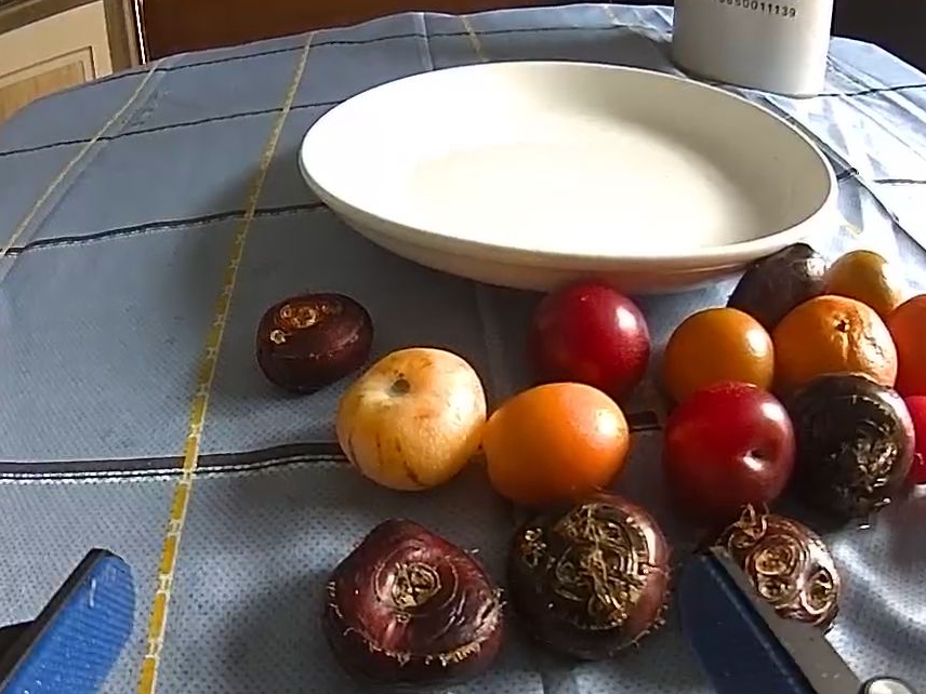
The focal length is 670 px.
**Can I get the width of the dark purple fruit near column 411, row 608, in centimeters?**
4.1

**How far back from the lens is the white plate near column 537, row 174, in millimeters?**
329

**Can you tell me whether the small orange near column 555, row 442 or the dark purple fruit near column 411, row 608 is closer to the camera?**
dark purple fruit

